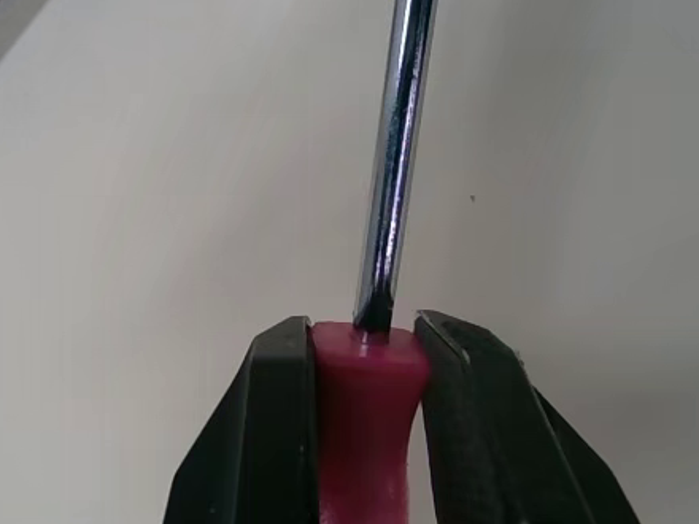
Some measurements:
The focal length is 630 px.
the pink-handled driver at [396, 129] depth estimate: 3.3 inches.
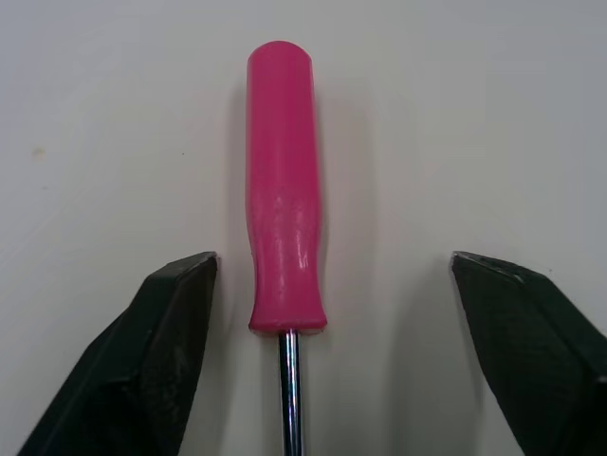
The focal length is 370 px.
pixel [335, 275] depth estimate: 4.2 inches.
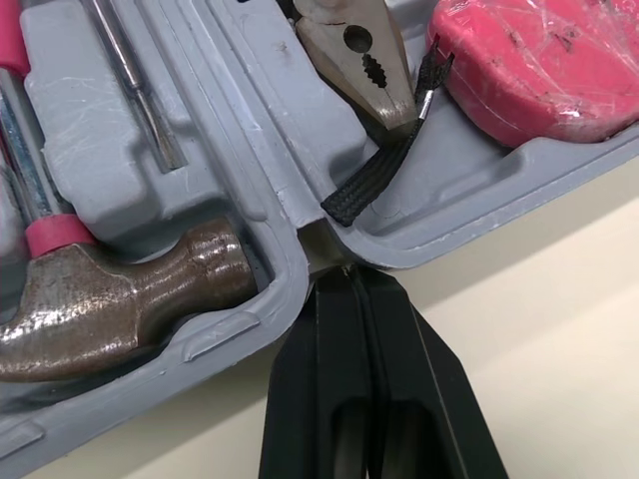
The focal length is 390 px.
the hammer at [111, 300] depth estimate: 3.0 inches.
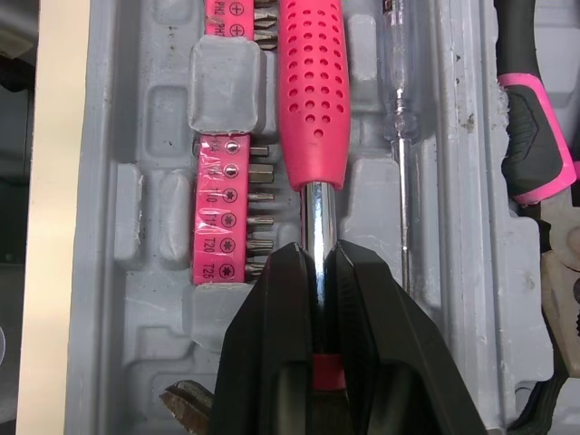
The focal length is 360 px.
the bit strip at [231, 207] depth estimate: 4.3 inches.
